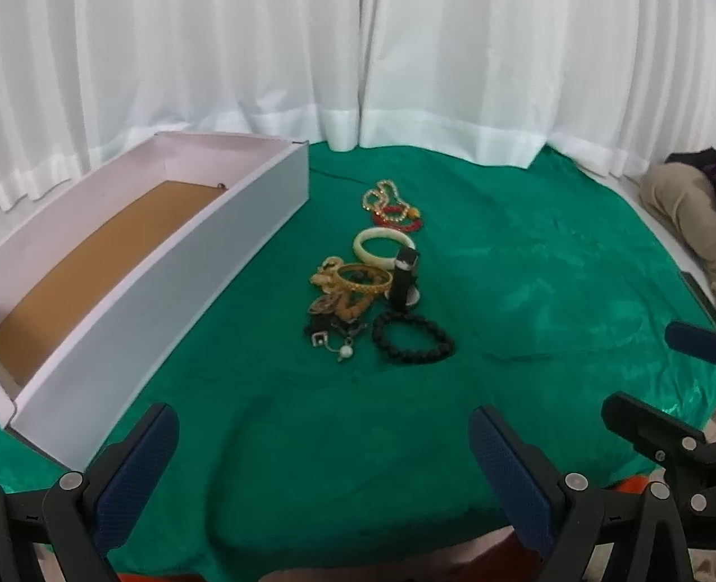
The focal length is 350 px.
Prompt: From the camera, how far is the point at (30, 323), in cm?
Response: 30.0 centimetres

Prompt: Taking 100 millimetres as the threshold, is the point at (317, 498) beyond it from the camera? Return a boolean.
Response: true

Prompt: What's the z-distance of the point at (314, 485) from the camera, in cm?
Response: 22.1 centimetres

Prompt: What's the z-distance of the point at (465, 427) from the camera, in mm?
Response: 263 millimetres

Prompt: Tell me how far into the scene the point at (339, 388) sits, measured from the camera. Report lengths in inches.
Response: 11.2 inches

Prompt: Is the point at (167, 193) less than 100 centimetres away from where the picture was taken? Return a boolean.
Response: true

